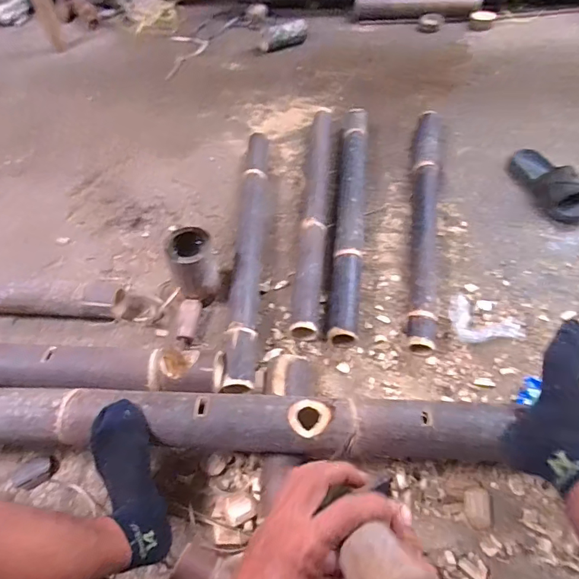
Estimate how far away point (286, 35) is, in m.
1.554
